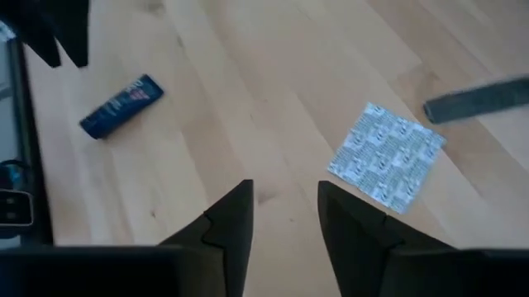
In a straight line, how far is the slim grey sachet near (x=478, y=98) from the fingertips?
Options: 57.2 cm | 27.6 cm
27.6 cm
